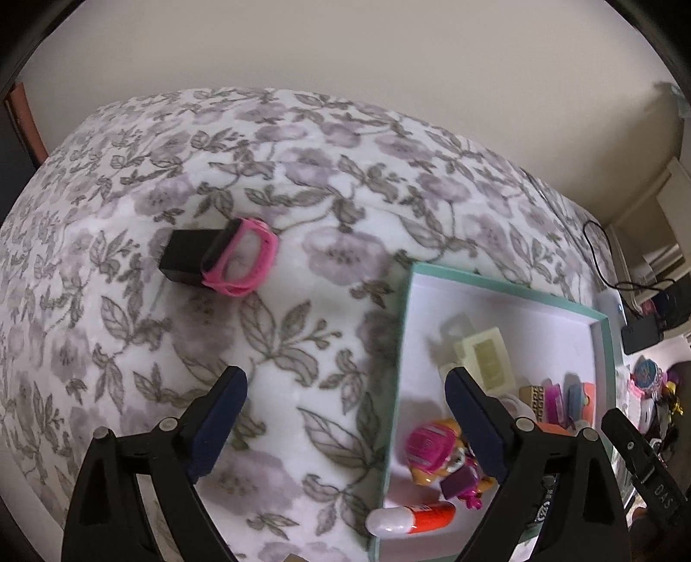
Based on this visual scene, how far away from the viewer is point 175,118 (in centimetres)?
28.8

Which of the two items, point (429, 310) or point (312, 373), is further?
point (429, 310)

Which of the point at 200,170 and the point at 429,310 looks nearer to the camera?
the point at 429,310

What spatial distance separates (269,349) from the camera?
183 millimetres

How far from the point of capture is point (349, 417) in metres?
0.17

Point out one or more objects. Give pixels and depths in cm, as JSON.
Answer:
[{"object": "pink-rimmed black box-like gadget", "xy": [220, 259], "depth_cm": 15.9}]

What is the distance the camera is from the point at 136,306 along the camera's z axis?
17.7 cm

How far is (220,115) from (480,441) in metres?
0.45

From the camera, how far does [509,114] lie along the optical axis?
0.29 m

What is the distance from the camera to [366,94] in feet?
1.09

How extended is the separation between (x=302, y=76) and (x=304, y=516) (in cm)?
55.0

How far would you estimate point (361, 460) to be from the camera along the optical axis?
161 millimetres

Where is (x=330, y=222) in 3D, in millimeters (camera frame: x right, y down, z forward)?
(-12, -67, 231)

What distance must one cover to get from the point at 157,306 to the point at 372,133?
316 mm

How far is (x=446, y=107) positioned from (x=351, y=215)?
293 mm

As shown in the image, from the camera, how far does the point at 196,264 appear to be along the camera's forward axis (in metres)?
0.17

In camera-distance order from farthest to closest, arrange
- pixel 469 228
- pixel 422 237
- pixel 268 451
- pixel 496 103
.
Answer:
1. pixel 496 103
2. pixel 469 228
3. pixel 422 237
4. pixel 268 451

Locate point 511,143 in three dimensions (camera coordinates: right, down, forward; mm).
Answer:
(289, -265, 334)
